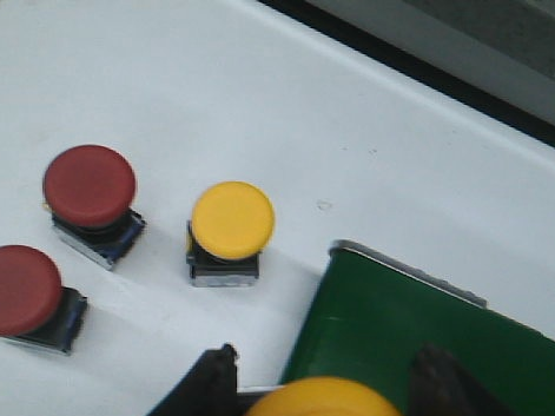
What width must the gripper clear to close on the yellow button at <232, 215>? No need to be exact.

4 centimetres

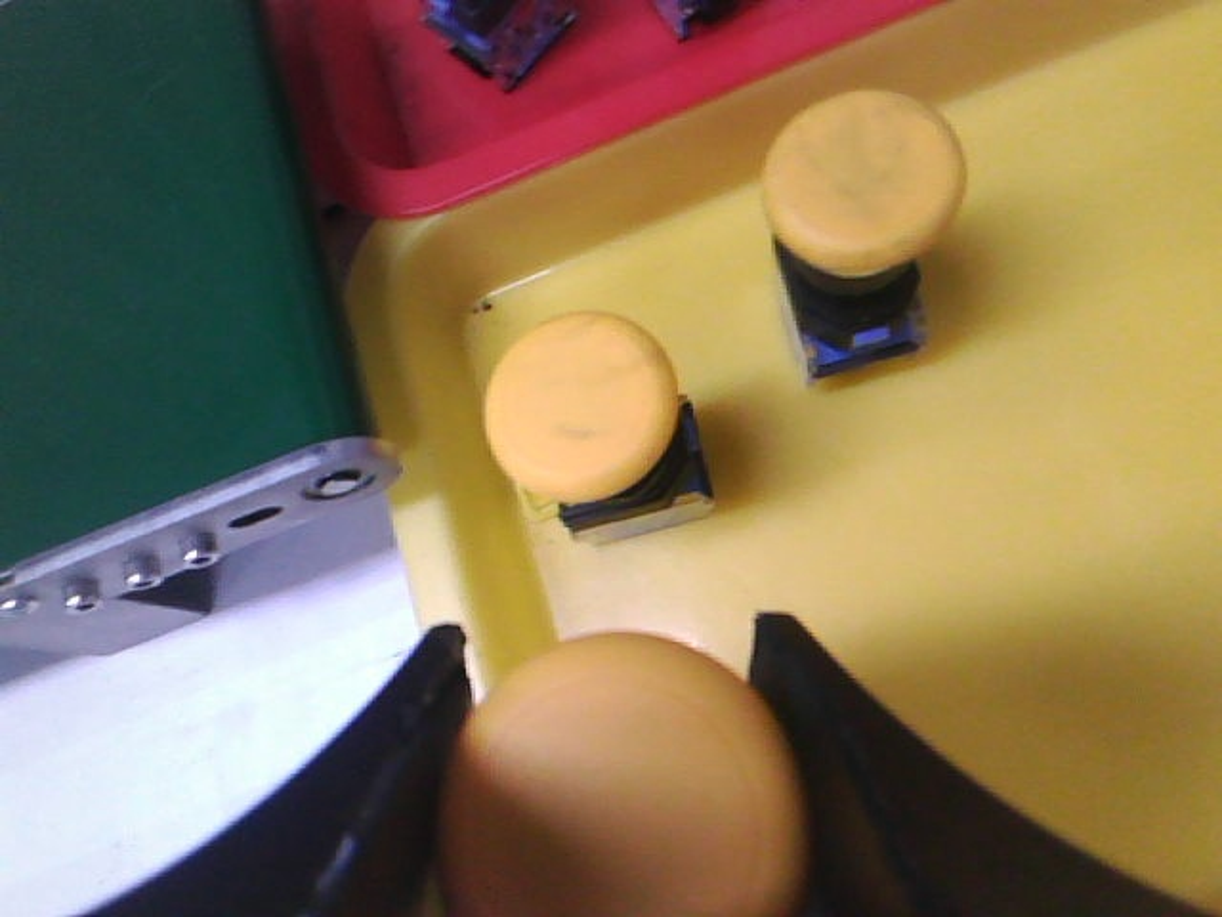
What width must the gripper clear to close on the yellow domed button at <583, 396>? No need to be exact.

4 centimetres

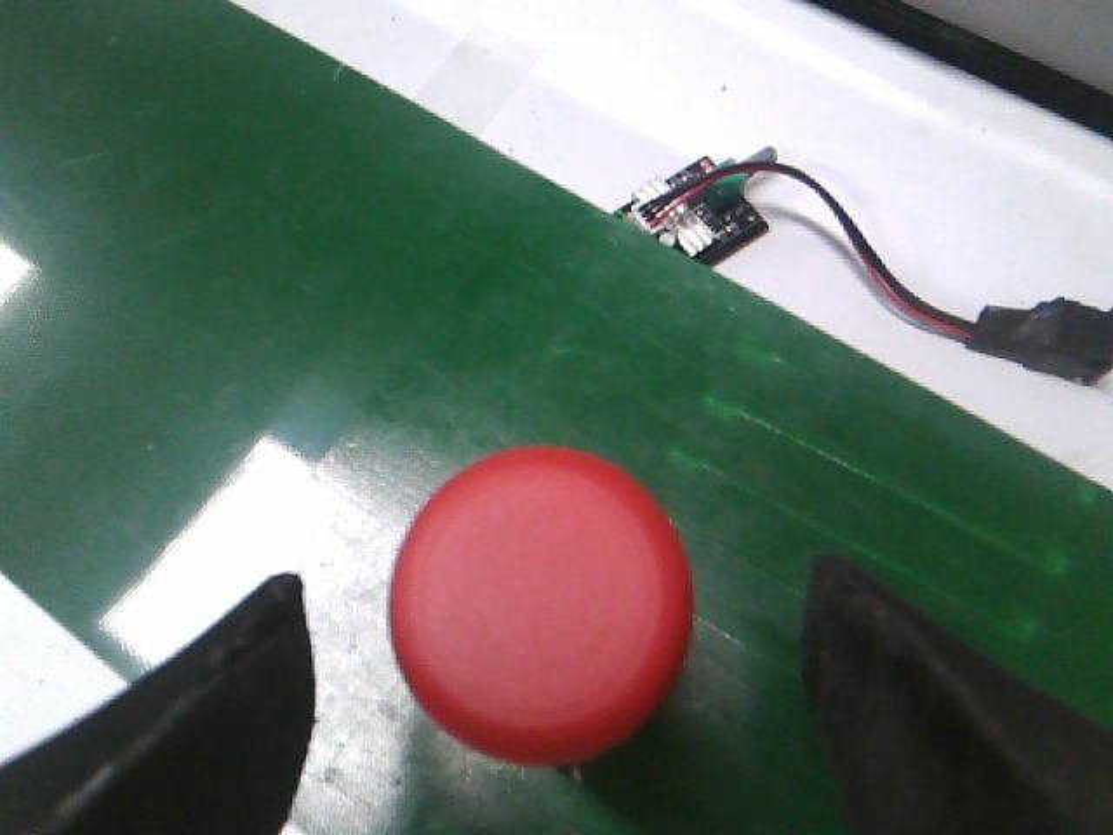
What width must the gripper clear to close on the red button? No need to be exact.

4 centimetres

